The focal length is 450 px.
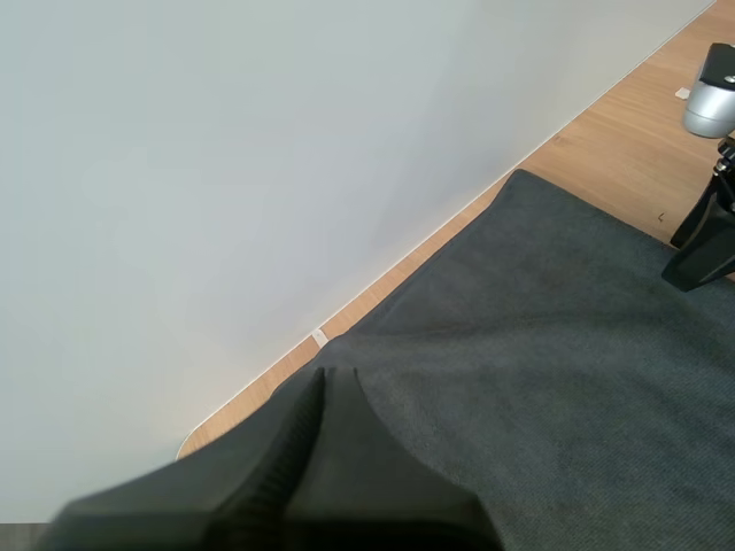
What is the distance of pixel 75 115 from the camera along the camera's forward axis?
245mm

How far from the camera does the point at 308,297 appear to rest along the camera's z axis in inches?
17.83

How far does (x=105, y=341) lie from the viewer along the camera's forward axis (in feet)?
1.161

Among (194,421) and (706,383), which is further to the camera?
(194,421)

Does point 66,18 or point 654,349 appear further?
point 654,349

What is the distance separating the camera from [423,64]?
1.135 ft

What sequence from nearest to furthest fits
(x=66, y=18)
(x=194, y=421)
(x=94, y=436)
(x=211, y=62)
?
(x=66, y=18) → (x=211, y=62) → (x=94, y=436) → (x=194, y=421)

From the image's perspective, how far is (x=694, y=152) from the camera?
412 millimetres

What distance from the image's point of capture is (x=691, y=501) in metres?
0.293

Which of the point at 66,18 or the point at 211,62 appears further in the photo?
the point at 211,62

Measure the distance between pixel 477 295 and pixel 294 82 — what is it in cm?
25.1

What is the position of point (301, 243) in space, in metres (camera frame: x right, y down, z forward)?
(-0.066, -0.026, 0.400)

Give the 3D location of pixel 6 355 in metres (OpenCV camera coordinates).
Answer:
(-0.264, 0.059, 0.316)

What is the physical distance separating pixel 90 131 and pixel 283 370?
1.007ft

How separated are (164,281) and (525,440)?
310mm

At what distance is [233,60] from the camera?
0.890ft

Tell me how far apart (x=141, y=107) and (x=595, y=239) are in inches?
14.72

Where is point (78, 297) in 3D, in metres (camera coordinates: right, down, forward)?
(-0.213, 0.018, 0.317)

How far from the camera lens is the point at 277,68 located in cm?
28.8

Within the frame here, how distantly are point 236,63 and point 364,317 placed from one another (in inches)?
10.99

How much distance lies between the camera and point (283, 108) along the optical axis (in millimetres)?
308

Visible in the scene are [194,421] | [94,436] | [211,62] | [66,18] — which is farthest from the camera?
[194,421]

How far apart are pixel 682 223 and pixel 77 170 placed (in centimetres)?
44.3
